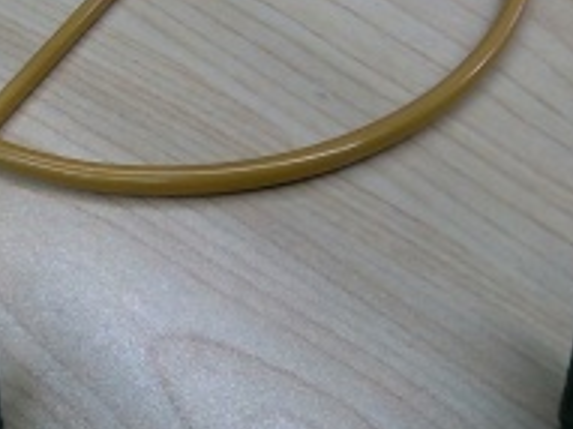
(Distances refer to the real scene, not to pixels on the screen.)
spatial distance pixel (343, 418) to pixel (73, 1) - 110mm.
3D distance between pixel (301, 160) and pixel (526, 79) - 56mm.
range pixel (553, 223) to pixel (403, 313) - 35mm.
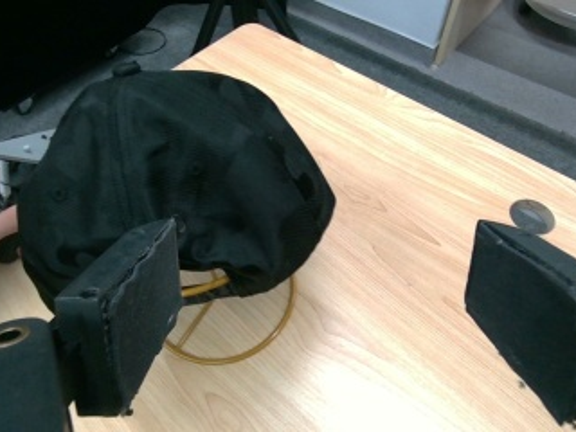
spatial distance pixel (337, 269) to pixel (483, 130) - 1167mm.
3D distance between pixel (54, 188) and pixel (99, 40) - 1687mm.
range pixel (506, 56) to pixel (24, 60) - 1823mm.
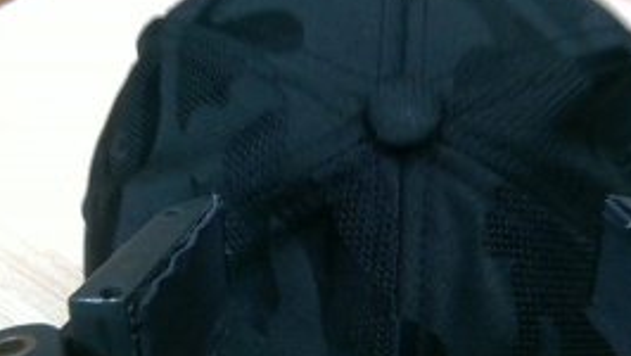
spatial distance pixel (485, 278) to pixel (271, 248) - 51mm.
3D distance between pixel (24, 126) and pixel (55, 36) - 49mm.
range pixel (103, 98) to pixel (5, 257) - 84mm.
